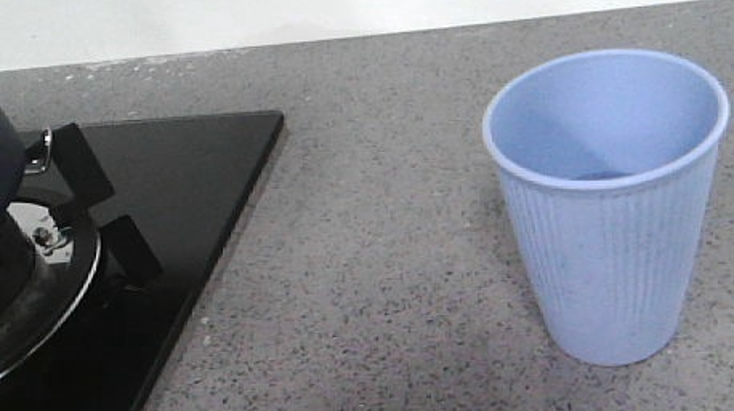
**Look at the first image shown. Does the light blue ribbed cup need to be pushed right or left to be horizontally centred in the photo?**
left

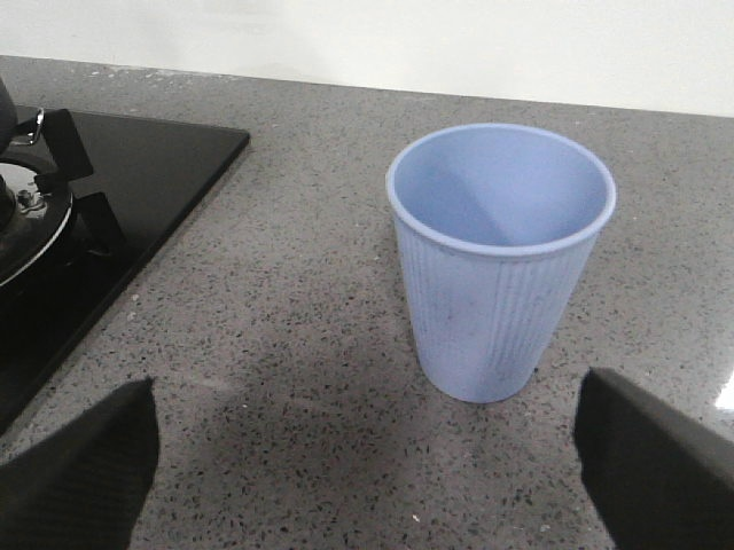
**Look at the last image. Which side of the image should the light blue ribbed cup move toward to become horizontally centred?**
left

